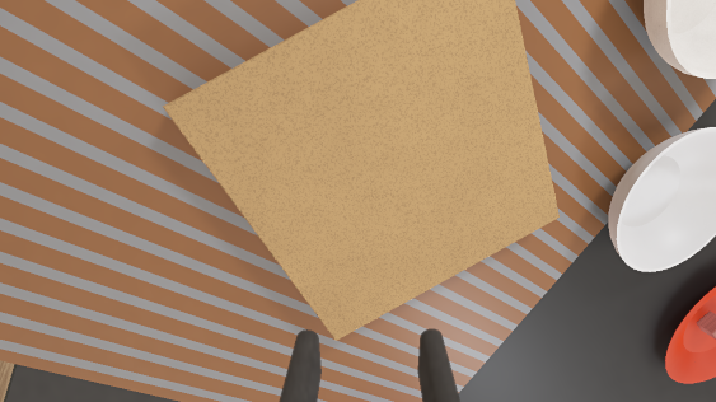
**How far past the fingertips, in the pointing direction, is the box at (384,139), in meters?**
0.130 meters

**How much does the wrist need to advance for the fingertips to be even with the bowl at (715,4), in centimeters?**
20.5 centimeters

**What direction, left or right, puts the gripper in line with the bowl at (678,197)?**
Right

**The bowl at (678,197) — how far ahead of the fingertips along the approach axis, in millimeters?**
217 millimeters

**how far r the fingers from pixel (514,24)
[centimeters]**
20.4 centimeters

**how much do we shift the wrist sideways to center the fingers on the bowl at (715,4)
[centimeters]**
24.7 centimeters right

